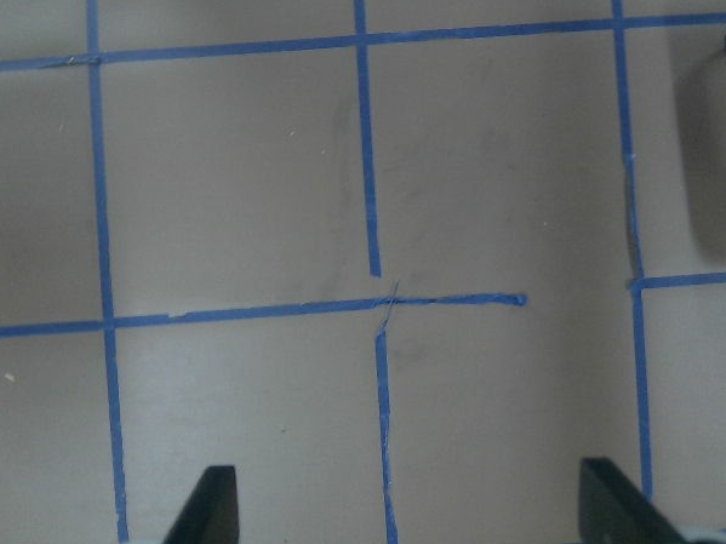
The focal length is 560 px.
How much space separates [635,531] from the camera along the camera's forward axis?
0.376ft

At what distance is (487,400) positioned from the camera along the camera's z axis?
51.3 centimetres

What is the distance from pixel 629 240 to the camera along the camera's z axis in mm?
513

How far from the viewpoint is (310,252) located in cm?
50.9

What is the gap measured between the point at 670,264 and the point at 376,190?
27.7cm

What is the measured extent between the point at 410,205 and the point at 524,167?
109 mm

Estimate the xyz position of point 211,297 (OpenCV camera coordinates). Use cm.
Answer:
(-13.7, 2.3, 50.8)

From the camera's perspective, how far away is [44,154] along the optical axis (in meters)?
0.50

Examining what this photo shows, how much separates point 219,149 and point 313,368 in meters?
0.21

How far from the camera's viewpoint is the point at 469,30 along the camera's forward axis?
508 millimetres

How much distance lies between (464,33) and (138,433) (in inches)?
18.37

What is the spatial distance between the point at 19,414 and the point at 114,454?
0.304ft

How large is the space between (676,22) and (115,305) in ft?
1.87

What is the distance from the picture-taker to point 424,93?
508mm

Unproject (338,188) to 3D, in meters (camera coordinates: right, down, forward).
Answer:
(-0.022, -0.076, 0.508)

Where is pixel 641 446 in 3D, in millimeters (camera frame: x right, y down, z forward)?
(256, 160, 516)

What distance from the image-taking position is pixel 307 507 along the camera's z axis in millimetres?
512

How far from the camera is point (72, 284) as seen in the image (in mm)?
505
